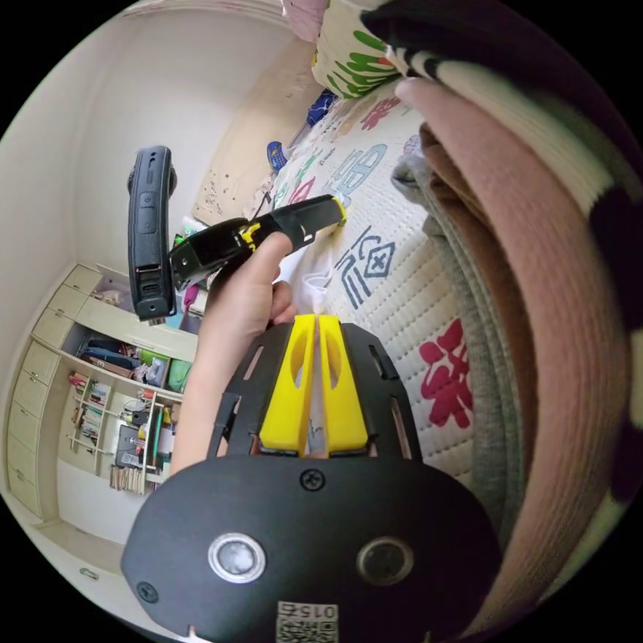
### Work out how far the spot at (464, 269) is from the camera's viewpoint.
Roughly 0.106 m.

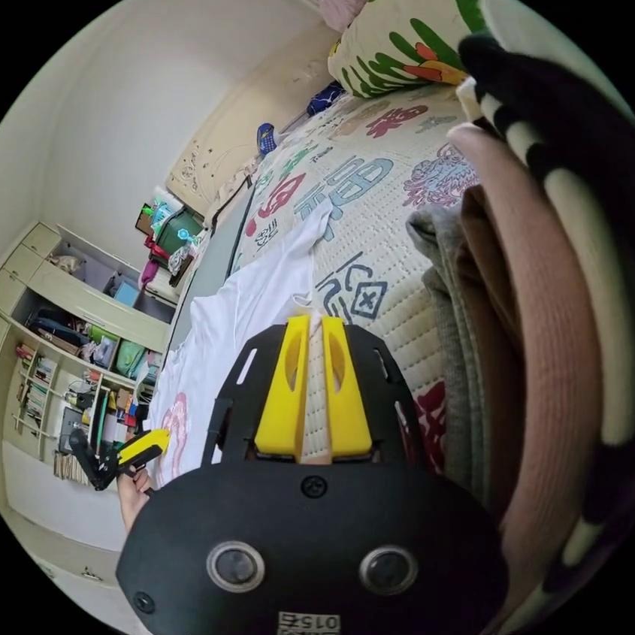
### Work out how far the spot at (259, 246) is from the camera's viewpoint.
Roughly 0.554 m.

